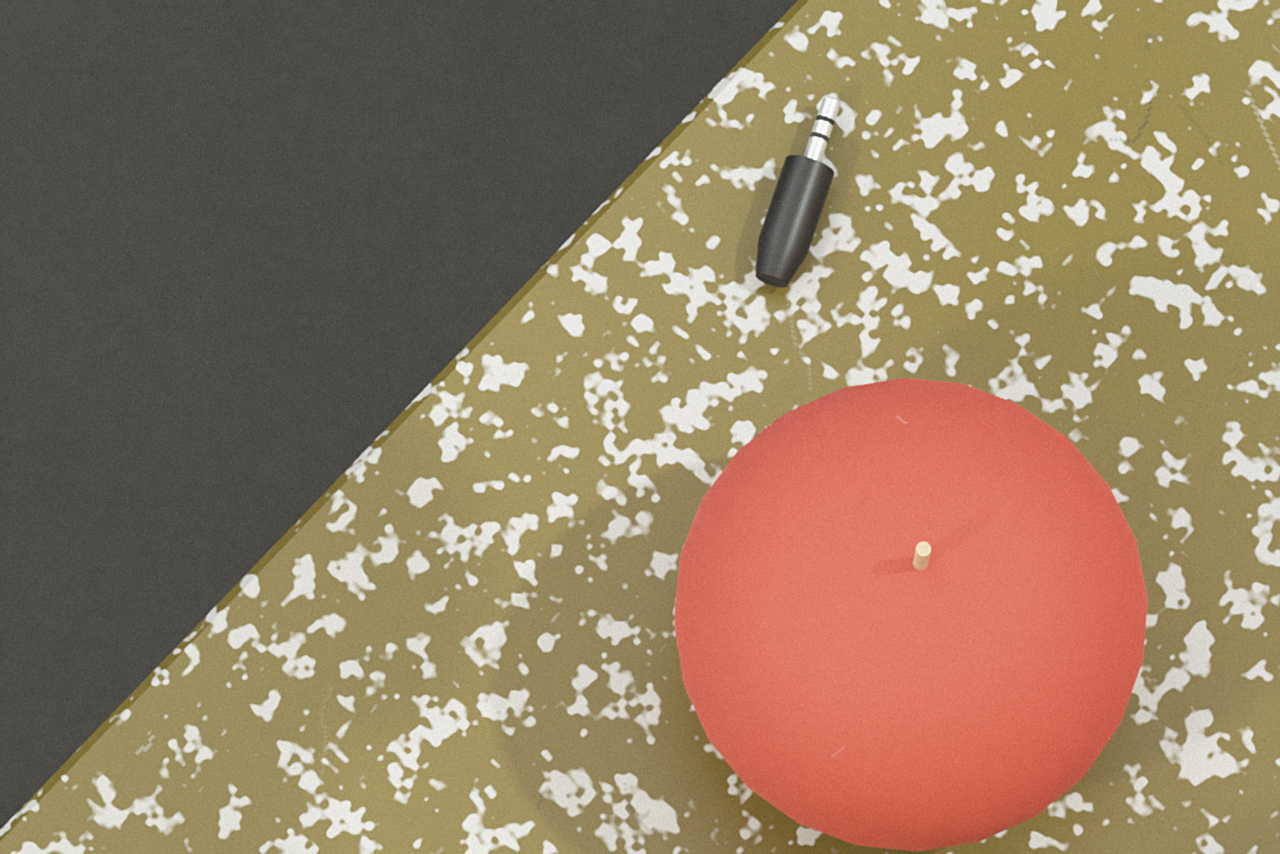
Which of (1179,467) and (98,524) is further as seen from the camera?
(98,524)

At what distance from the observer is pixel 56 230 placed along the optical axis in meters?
1.875

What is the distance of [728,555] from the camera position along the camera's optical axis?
0.839 metres

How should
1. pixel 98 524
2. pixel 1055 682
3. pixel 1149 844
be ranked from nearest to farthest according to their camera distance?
pixel 1055 682, pixel 1149 844, pixel 98 524

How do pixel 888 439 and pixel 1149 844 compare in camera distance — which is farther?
pixel 1149 844

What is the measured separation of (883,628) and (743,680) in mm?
28

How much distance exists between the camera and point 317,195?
6.161 ft

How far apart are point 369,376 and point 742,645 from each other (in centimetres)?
103.3

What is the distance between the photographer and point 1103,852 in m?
0.890

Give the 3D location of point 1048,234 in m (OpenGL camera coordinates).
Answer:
(0.077, 0.036, -0.920)

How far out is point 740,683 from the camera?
83.6cm

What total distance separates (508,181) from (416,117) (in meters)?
0.044

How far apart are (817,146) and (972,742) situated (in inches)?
5.58

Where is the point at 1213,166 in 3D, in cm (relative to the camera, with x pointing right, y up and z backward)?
(10.9, 4.9, -92.4)

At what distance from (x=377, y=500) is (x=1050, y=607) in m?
0.144

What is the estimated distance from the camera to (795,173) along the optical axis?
0.914 metres

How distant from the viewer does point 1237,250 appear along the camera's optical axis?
3.016 ft

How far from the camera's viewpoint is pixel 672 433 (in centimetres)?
91.1

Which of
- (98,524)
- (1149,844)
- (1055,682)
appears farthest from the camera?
(98,524)

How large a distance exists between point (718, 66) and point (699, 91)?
0.013m

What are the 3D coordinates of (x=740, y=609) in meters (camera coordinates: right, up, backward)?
(0.017, -0.031, -0.835)

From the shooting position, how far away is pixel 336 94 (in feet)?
6.196

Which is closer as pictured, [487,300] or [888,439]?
[888,439]
